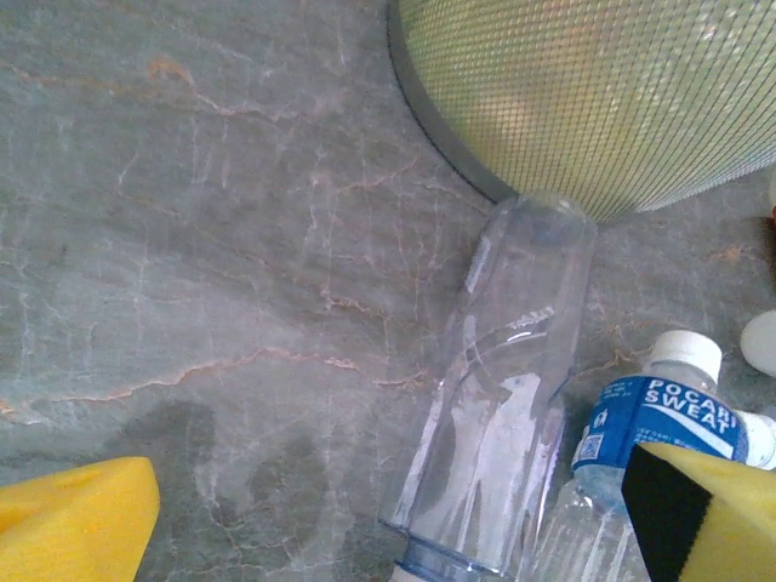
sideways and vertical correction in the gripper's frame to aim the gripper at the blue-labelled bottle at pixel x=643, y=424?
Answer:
Right by 107 mm, then down by 65 mm.
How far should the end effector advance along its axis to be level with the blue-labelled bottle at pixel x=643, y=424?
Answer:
Roughly 87 mm.
